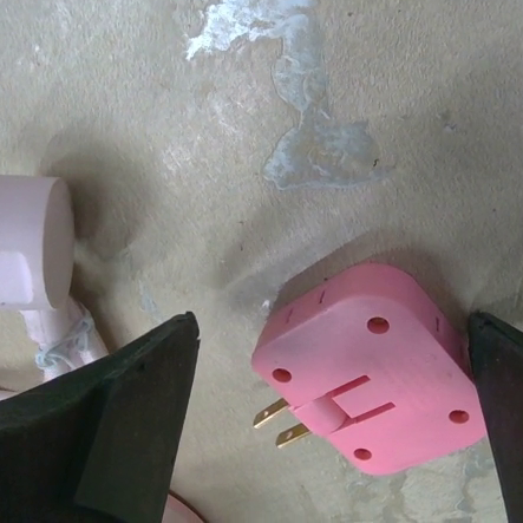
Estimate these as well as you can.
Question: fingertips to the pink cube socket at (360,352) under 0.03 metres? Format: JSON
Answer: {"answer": true}

